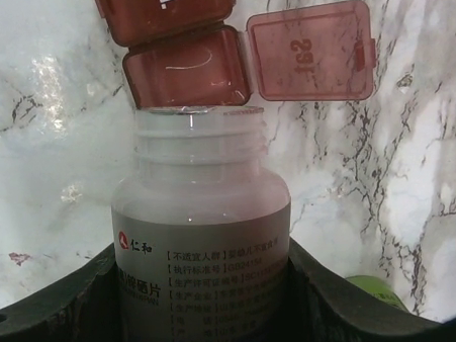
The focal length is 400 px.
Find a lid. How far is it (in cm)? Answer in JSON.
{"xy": [311, 51], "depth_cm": 11.7}
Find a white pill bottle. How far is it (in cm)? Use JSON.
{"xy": [202, 278], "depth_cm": 9.5}
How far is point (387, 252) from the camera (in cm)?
20.3
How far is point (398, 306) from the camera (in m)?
0.19
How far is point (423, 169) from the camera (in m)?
0.18
